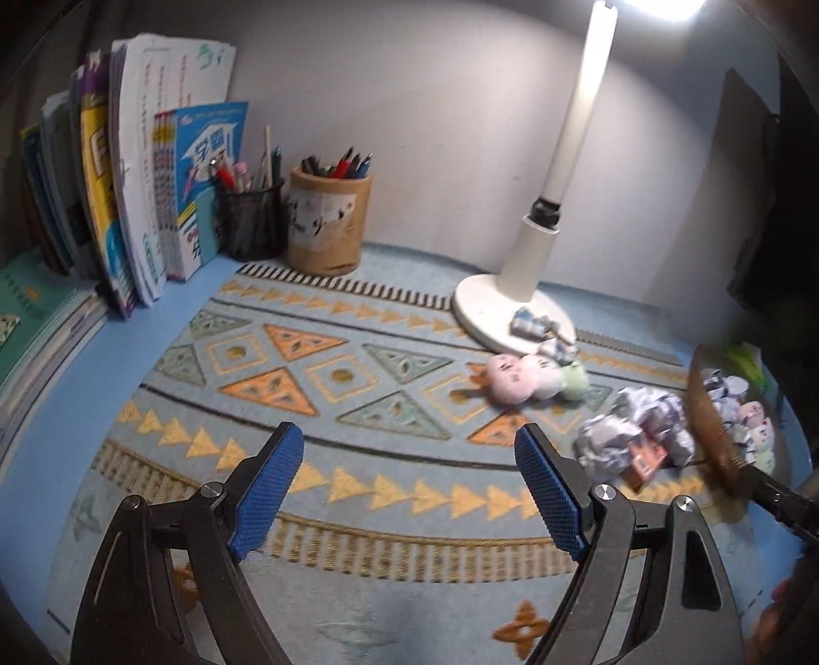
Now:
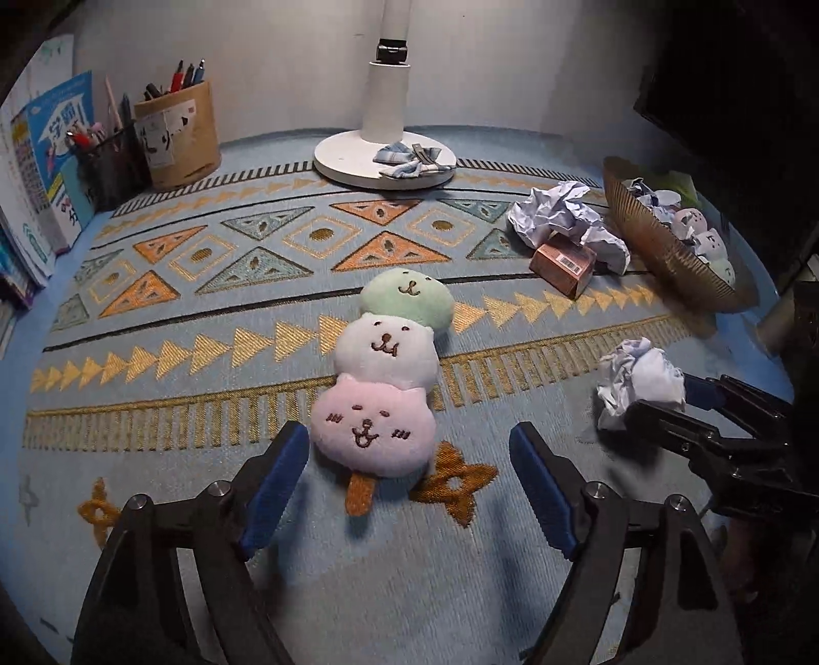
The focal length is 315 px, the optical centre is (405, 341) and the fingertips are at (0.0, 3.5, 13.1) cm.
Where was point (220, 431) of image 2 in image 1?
[352, 562]
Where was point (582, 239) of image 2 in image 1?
[659, 438]
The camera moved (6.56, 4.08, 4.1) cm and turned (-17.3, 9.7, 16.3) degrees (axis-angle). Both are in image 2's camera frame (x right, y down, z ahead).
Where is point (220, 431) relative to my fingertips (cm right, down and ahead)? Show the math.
Match in image 1: (352, 562)
Lens distortion: too large to triangulate
Estimated depth ≈ 13.4 cm
Right of the camera ≈ -9.3 cm
Down from the camera ≈ 4.5 cm
From the fingertips = (right, down, depth) − fingertips = (-9.3, 4.5, 13.4) − (0.0, 3.5, 13.1) = (-9.3, 1.0, 0.3) cm
Would the fingertips close on that exact spot? no
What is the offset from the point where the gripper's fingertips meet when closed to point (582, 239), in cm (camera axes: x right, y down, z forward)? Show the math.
Match in image 1: (659, 438)
Lens distortion: too large to triangulate
Estimated depth ≈ 22.1 cm
Right of the camera ≈ 14.6 cm
Down from the camera ≈ -8.5 cm
From the fingertips = (right, down, depth) − fingertips = (14.6, -8.5, 22.1) − (0.0, 3.5, 13.1) = (14.6, -12.0, 9.0) cm
Would the fingertips close on that exact spot? no
